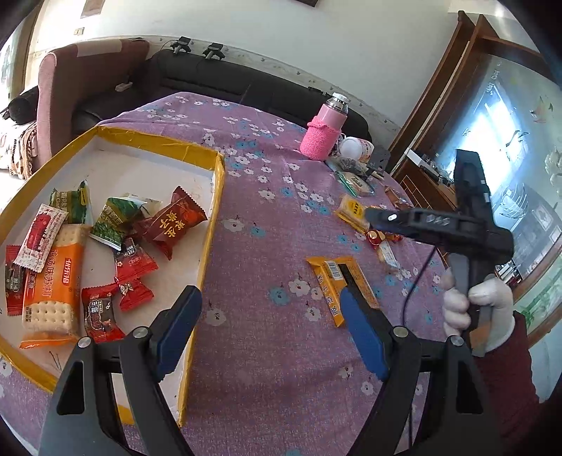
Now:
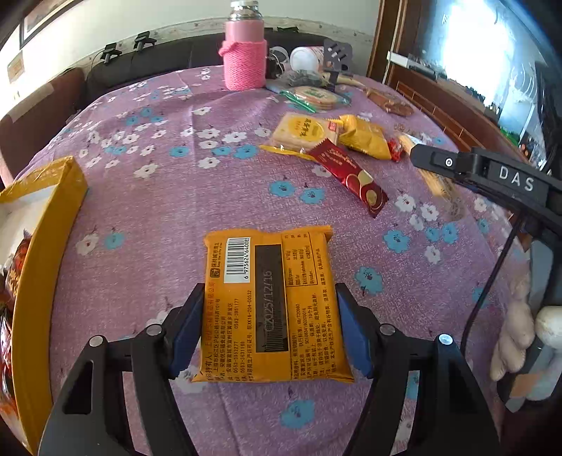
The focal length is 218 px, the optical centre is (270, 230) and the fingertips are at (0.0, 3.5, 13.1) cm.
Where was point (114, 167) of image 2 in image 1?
[238, 178]
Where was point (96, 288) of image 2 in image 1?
[249, 256]
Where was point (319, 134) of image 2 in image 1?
[361, 215]
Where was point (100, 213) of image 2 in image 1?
[239, 208]
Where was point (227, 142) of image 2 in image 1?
[313, 199]
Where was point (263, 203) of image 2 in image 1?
[335, 243]
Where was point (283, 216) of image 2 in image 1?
[345, 253]
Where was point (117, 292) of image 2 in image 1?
[267, 262]
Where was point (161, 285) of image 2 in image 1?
[294, 266]
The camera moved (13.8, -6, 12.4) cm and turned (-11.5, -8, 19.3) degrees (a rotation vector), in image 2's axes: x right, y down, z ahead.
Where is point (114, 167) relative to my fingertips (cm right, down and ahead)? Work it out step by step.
Match in image 1: (238, 178)
Lens distortion: too large to triangulate
Estimated depth ≈ 19.4 cm
Right of the camera ≈ -17.8 cm
Down from the camera ≈ -7.1 cm
Offset = (right, down, depth) − fingertips = (-17.8, -7.1, 19.4) − (0.0, 3.5, 13.1) = (-17.8, -10.6, 6.3) cm
Would closing now pinch that exact spot? no
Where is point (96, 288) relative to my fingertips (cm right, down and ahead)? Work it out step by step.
Match in image 1: (249, 256)
Lens distortion: too large to triangulate
Estimated depth ≈ 11.5 cm
Right of the camera ≈ -12.6 cm
Down from the camera ≈ 4.2 cm
Offset = (right, down, depth) − fingertips = (-12.6, 4.2, 11.5) − (0.0, 3.5, 13.1) = (-12.6, 0.7, -1.6) cm
Would closing now pinch that exact spot? no
